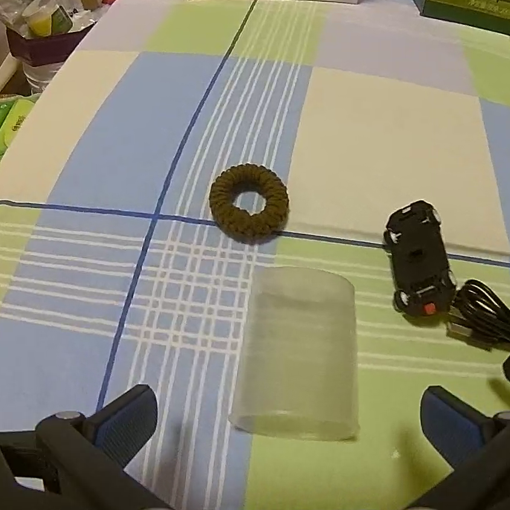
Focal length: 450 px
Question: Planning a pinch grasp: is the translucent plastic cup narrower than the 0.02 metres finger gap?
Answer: no

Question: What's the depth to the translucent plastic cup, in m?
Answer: The depth of the translucent plastic cup is 0.217 metres.

